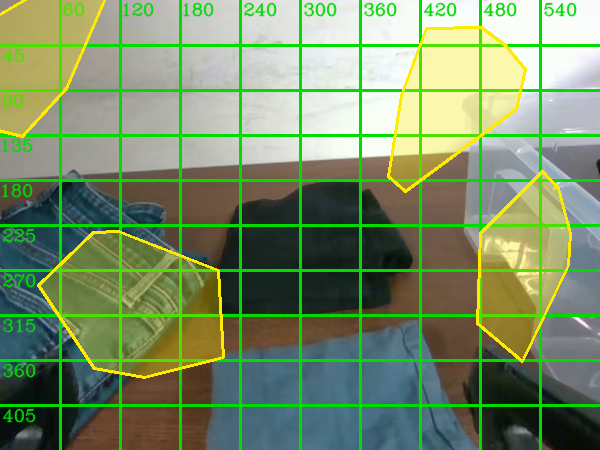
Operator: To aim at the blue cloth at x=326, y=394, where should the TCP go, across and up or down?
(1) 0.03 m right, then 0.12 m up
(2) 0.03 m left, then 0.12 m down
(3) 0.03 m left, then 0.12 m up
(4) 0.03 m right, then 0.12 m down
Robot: 4
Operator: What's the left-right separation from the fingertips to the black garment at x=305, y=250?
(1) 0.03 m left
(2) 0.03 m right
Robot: 2
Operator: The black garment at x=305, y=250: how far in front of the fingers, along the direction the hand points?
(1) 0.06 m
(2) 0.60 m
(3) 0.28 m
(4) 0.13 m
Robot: 3
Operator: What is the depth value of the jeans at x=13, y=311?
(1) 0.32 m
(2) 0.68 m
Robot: 1
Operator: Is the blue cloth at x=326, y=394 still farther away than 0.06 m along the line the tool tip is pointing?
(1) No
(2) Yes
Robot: 2
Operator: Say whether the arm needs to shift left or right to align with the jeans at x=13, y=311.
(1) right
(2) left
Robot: 2
